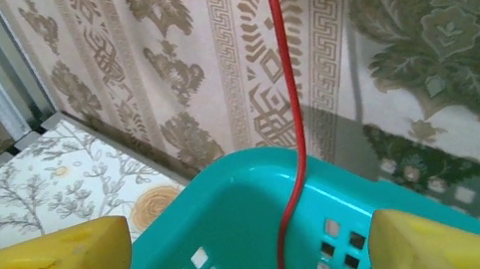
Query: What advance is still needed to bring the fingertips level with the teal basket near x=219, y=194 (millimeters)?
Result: The teal basket near x=219, y=194 is 54 mm ahead.
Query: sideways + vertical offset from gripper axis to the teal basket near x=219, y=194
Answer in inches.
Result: Shift 0.4 in to the left and 1.4 in down.
